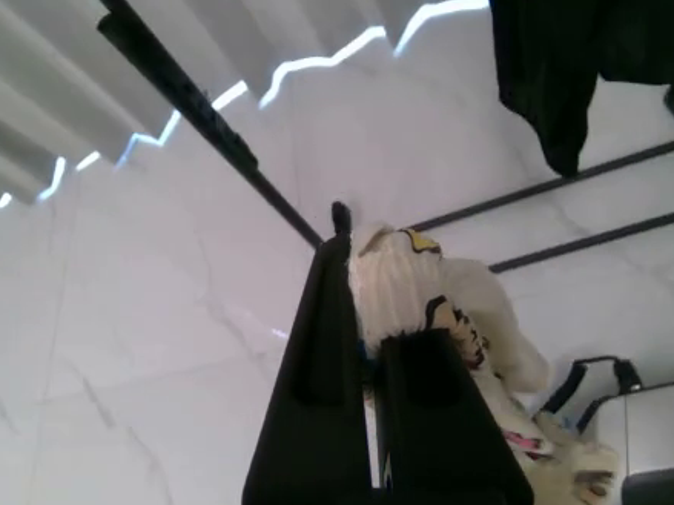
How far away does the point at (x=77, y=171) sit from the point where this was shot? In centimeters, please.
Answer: 165.1 centimeters
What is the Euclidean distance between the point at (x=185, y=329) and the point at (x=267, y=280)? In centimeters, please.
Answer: 25.3 centimeters
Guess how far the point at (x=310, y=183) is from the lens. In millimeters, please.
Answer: 1287 millimeters
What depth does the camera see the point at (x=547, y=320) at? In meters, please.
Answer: 0.947 meters
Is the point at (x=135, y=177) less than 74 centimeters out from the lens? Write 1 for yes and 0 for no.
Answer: 0
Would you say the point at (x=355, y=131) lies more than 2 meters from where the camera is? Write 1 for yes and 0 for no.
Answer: 0
